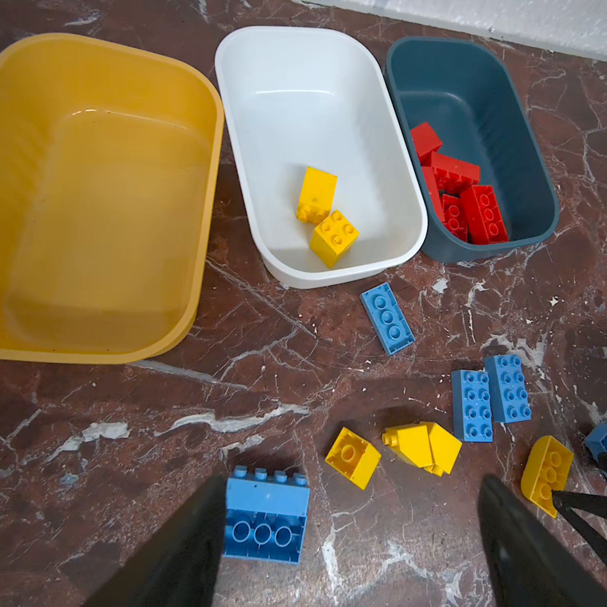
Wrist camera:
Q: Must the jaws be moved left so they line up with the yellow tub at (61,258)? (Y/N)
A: Y
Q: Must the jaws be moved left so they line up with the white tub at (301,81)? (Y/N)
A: Y
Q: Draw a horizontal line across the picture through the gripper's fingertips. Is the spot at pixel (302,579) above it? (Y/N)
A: N
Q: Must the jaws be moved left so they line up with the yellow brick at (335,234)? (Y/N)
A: Y
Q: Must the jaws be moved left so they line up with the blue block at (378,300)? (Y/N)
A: N
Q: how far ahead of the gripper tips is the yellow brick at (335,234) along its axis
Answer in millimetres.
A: 252 mm
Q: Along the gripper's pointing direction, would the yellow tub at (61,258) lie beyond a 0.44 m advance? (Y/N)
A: N
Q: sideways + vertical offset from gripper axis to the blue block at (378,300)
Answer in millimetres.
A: 32 mm to the right, 68 mm down
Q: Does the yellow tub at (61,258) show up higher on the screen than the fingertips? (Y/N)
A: Y
